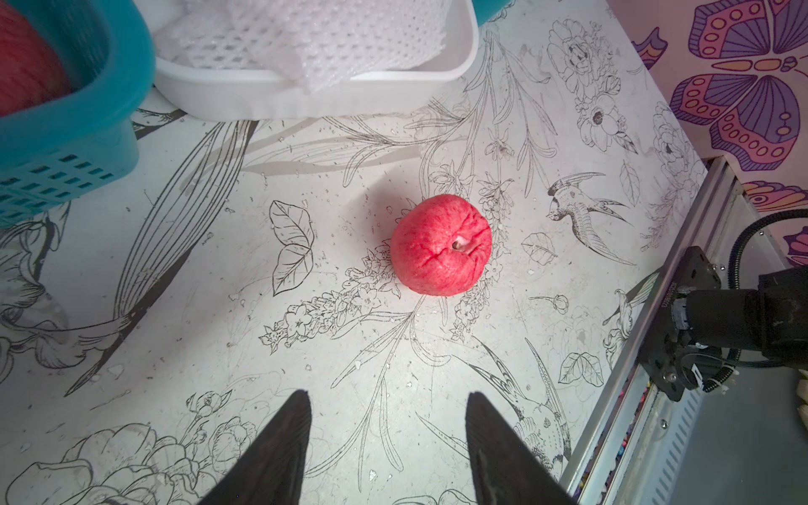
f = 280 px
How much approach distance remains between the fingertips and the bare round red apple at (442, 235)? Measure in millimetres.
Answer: 105
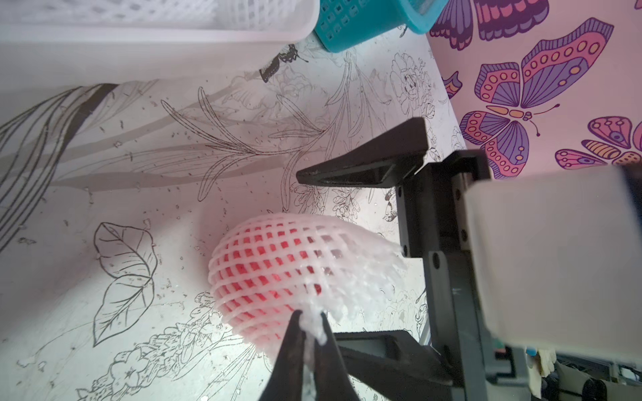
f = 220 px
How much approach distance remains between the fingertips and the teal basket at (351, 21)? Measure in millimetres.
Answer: 202
